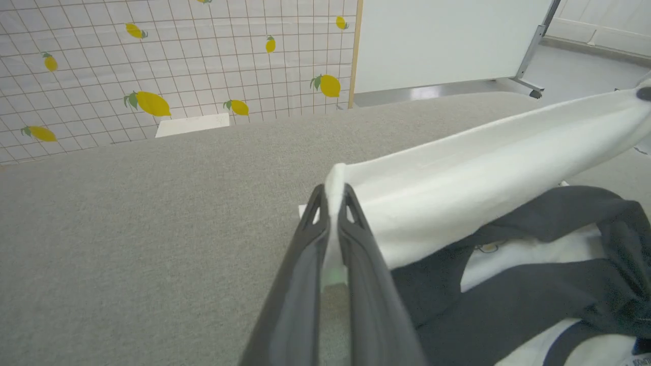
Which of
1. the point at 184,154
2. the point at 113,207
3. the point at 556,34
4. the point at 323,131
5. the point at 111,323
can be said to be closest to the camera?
the point at 111,323

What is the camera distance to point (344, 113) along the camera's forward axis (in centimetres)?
44.5

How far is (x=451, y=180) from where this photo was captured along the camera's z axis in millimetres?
159

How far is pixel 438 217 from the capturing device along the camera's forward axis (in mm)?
150

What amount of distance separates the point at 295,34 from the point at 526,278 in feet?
2.752

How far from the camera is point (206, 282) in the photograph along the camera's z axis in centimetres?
20.6

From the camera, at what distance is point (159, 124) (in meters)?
0.834

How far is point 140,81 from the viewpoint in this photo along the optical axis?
0.733 meters

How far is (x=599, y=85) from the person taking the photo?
1604mm

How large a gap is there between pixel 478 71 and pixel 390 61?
594 mm

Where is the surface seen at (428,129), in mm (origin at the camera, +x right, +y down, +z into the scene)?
(166, -70, 394)

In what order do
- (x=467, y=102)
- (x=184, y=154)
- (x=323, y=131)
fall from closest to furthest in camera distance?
1. (x=184, y=154)
2. (x=323, y=131)
3. (x=467, y=102)

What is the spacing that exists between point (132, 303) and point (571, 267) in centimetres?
37.5

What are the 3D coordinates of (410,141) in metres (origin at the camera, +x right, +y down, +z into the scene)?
(0.126, -0.047, 0.363)

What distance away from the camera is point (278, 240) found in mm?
236

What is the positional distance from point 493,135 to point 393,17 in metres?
1.063

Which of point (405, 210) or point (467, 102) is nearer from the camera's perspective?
point (405, 210)

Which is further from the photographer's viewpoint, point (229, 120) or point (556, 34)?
point (556, 34)

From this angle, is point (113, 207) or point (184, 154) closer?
point (113, 207)

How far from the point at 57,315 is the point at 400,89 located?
1.355m

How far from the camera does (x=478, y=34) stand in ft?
3.932

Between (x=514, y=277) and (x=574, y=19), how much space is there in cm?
351.6

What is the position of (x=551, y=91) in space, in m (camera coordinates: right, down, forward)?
(1.417, -0.513, 1.499)
